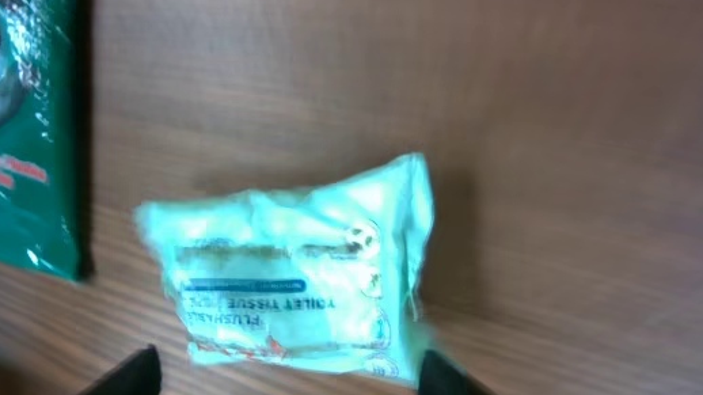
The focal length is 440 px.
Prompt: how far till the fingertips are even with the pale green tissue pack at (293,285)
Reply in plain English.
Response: The along-axis distance from the fingertips to the pale green tissue pack at (293,285) works out to 4.4cm.

